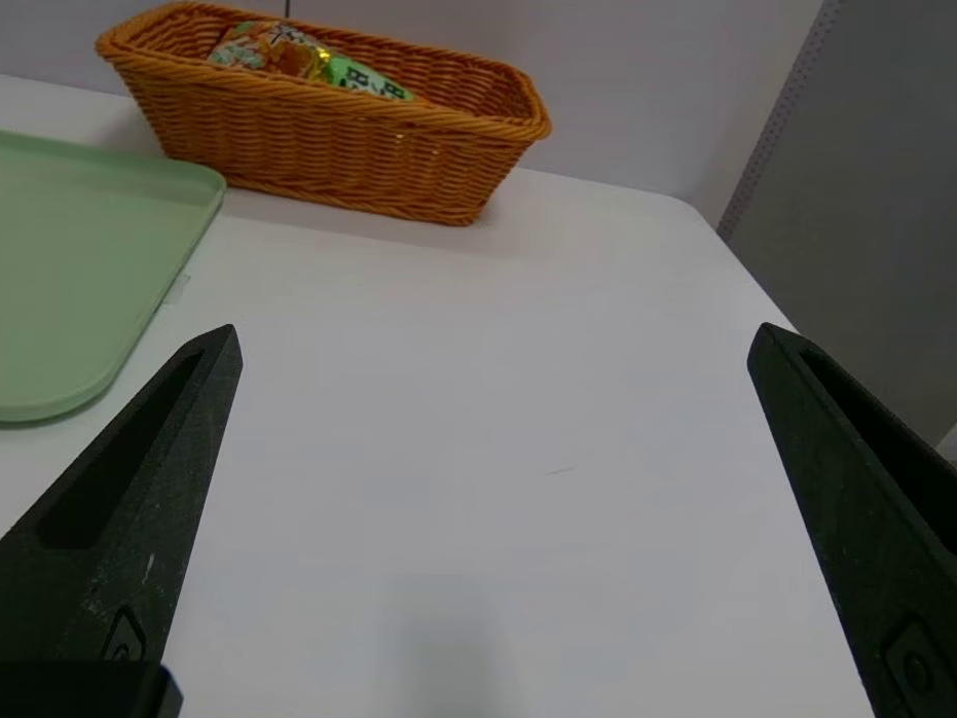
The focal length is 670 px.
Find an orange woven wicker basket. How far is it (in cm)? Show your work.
Position in the image: (303, 140)
Endpoints: (121, 75), (522, 153)
Apparent span = sqrt((522 - 121)^2 + (153 - 75)^2) = 409 px
Physical span ≈ 25.4 cm
Distance = focal length * physical span / apparent span = 670 * 25.4 / 409 = 41.6 cm
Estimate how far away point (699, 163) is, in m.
0.633
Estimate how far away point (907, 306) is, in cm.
75.0
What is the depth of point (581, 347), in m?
0.384
